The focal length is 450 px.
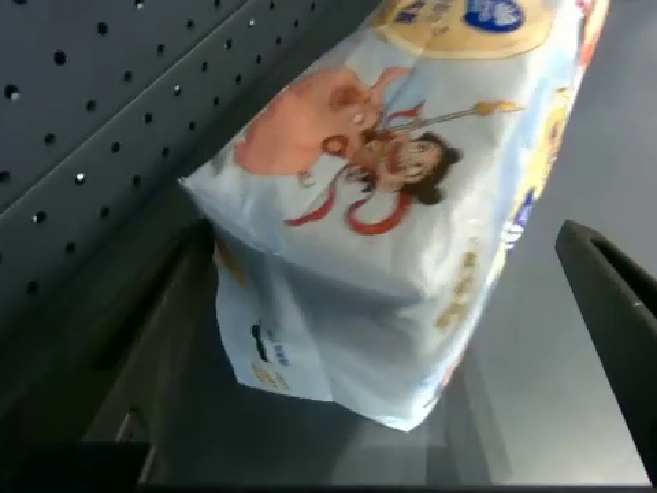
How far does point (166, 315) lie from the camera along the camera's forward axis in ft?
0.306

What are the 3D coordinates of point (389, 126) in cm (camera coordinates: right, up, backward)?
(1.6, 3.1, -11.5)

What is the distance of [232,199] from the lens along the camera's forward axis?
4.39 inches

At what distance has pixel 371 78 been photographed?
12.7 centimetres

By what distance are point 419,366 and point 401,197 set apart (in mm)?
41

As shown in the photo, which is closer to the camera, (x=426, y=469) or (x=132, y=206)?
(x=426, y=469)

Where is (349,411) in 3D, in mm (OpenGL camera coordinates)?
(8, -67, -176)

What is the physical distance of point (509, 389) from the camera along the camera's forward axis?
17.0 centimetres

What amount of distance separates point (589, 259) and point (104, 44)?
8.79 inches

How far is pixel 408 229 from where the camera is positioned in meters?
0.096

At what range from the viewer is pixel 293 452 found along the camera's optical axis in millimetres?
170

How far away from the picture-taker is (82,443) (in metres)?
0.064

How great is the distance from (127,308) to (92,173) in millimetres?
162

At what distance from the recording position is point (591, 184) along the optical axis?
0.225m

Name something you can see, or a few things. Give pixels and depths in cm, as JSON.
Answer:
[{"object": "pack", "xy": [382, 206], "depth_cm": 10.1}]

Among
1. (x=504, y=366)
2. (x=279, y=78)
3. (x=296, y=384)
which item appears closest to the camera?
(x=296, y=384)

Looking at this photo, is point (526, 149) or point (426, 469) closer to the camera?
point (526, 149)

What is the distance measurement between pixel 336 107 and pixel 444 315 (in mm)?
64
